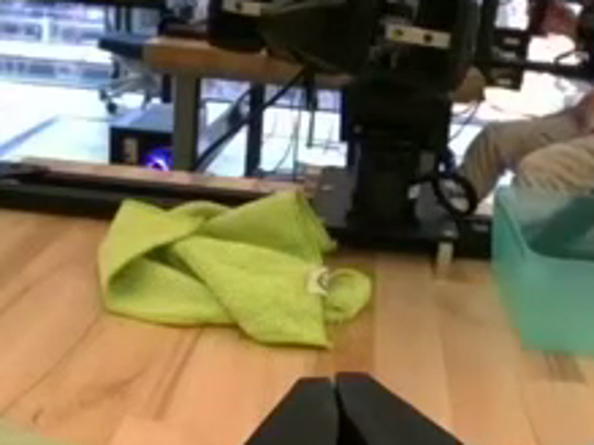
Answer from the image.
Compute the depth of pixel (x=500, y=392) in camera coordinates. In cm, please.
Around 52.5 cm.
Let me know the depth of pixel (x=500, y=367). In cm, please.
55.7 cm, roughly.
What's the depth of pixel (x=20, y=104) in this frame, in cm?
Roughly 430.0 cm from the viewpoint.
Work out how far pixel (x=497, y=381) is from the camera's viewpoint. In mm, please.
About 540 mm.
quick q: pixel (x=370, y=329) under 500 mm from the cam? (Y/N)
N.
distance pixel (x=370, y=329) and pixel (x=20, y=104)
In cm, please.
Roughly 402.1 cm in a straight line.
